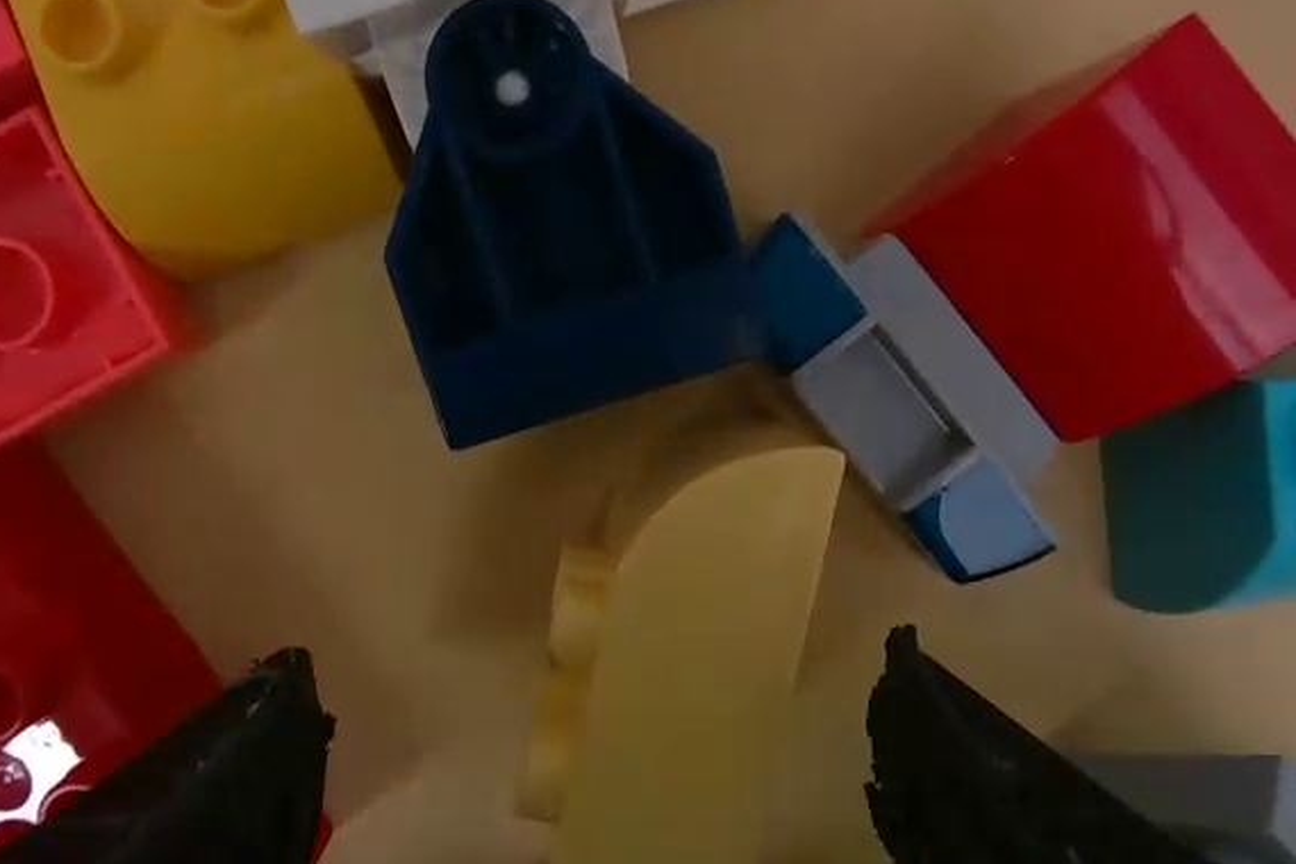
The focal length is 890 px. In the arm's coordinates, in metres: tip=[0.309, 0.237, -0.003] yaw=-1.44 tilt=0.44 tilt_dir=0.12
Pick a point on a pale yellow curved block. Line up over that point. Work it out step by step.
Pale yellow curved block: at (696, 680)
Where the gripper would land: (592, 703)
Offset right in the image ≈ 0.010 m
Offset up in the image ≈ 0.006 m
Image right, in the arm's axes = (cos(yaw), sin(yaw)) = (cos(-1.44), sin(-1.44)) = (0.130, -0.991)
Image up, in the arm's axes = (-sin(yaw), cos(yaw)) = (0.991, 0.130)
Move = offset right · image right + offset up · image up = 0.010 · (0.130, -0.991) + 0.006 · (0.991, 0.130) = (0.007, -0.009) m
Goal = tip + move = (0.309, 0.237) + (0.007, -0.009) = (0.316, 0.228) m
Distance to move = √(0.007² + (-0.009)²) = 0.011 m
Lined up already (within 0.02 m)? 0.011 < 0.02, so yes
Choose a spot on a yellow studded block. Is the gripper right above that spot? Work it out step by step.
Yellow studded block: at (180, 80)
Where the gripper would land: (592, 703)
Offset right in the image ≈ -0.043 m
Offset up in the image ≈ 0.066 m
Image right, in the arm's axes = (cos(yaw), sin(yaw)) = (cos(-1.44), sin(-1.44)) = (0.130, -0.991)
Image up, in the arm's axes = (-sin(yaw), cos(yaw)) = (0.991, 0.130)
Move = offset right · image right + offset up · image up = -0.043 · (0.130, -0.991) + 0.066 · (0.991, 0.130) = (0.060, 0.051) m
Goal = tip + move = (0.309, 0.237) + (0.060, 0.051) = (0.369, 0.288) m
Distance to move = √(0.060² + 0.051²) = 0.079 m
Lined up (within 0.02 m)? 0.079 ≥ 0.02, so no
